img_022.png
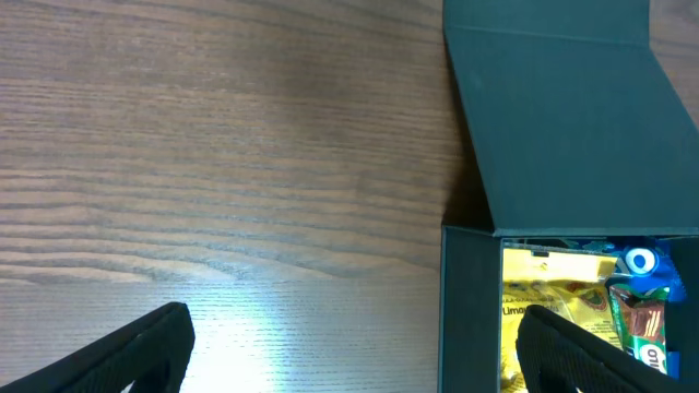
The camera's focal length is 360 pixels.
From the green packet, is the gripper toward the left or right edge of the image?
left

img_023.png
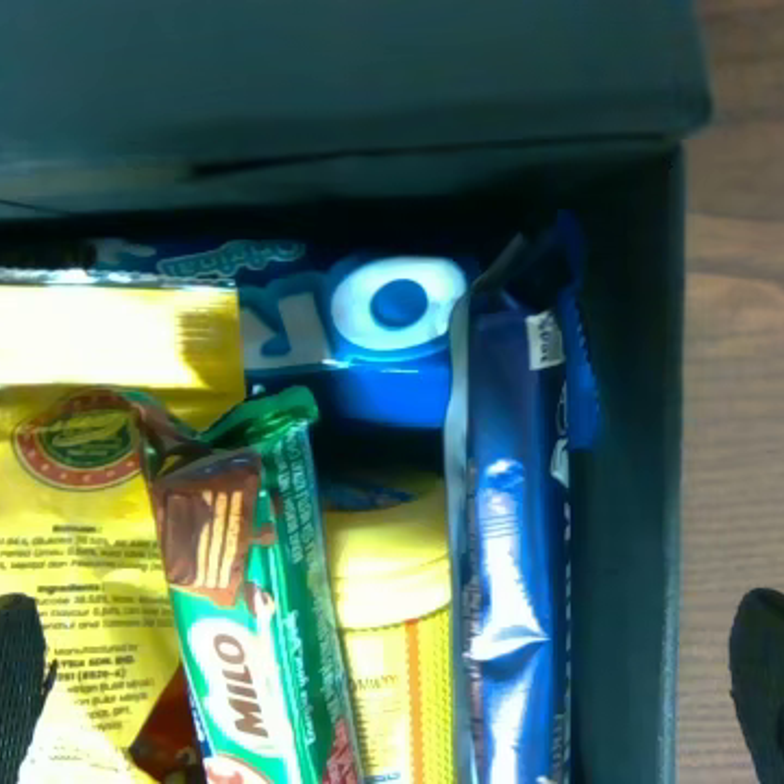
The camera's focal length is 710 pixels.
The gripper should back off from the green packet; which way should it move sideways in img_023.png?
right

